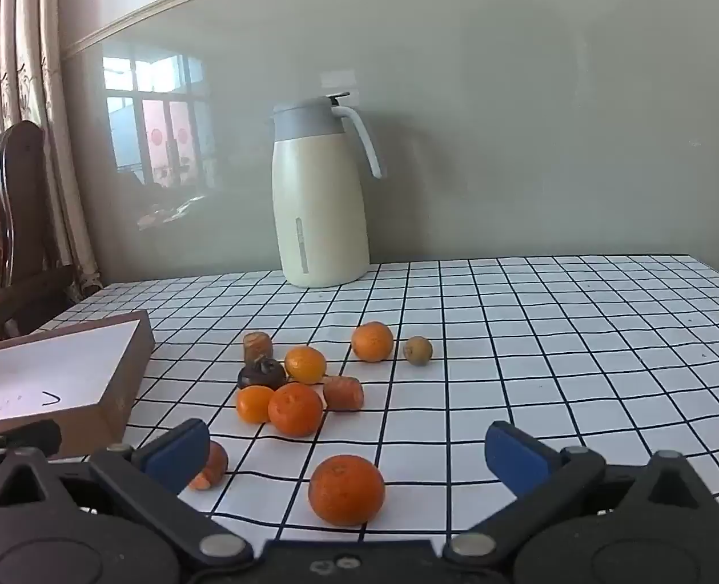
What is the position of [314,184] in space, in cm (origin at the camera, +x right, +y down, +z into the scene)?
(-6.2, -14.9, 57.5)

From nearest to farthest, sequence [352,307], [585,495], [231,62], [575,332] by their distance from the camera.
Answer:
[585,495] → [575,332] → [352,307] → [231,62]

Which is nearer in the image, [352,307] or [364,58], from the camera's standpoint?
[352,307]

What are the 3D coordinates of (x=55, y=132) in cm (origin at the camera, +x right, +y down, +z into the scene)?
(-64.8, -35.9, 69.7)

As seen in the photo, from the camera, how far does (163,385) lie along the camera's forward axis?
1.278ft

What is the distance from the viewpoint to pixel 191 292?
2.212 ft

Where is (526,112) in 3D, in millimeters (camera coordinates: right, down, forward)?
(272, -298, 617)

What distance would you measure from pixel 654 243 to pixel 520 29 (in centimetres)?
43.9

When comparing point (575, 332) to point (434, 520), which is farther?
point (575, 332)

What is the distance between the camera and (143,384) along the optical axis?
15.51 inches

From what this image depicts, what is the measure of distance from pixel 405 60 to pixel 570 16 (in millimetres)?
304

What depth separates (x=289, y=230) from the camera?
602 mm

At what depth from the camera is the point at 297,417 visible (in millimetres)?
289

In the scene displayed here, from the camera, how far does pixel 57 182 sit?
73.9 cm

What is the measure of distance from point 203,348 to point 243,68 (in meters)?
0.51

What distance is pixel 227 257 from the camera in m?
0.78

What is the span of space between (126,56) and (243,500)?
0.86 meters

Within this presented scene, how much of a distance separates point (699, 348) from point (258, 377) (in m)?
0.43

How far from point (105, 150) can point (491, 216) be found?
0.78 meters

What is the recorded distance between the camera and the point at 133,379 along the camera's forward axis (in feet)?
1.22

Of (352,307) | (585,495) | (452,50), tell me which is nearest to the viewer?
(585,495)

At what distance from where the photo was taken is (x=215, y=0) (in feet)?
2.05

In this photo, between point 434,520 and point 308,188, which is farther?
point 308,188
